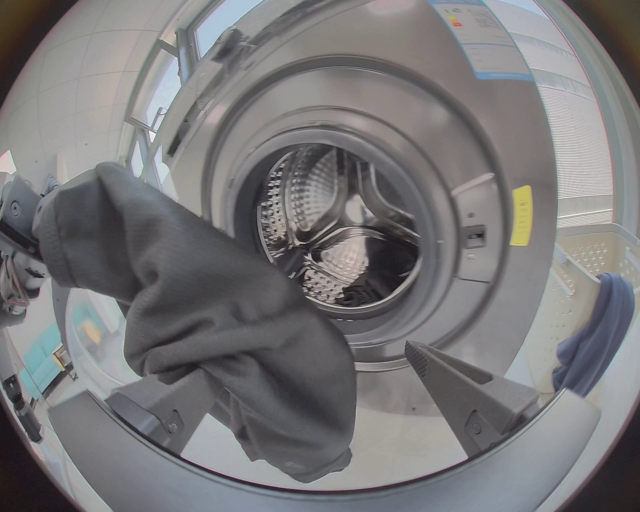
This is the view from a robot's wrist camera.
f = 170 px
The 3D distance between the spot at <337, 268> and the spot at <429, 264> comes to 42.6 centimetres.
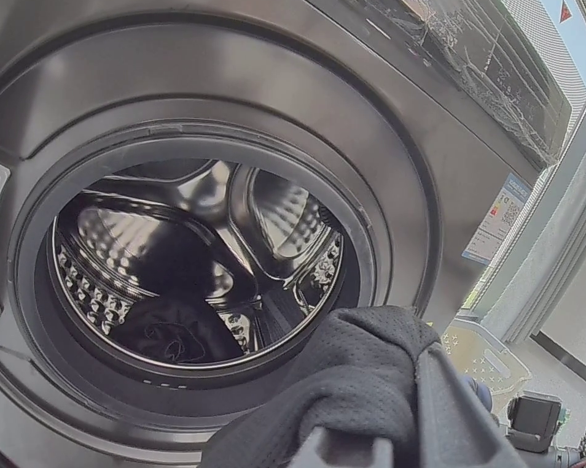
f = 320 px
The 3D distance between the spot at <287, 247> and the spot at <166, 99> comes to 46.5 centimetres.
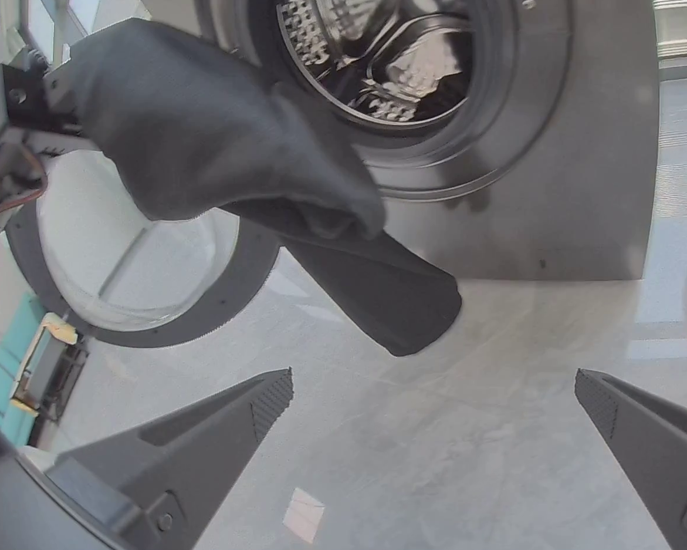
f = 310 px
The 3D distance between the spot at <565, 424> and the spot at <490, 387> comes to 12.6 centimetres.
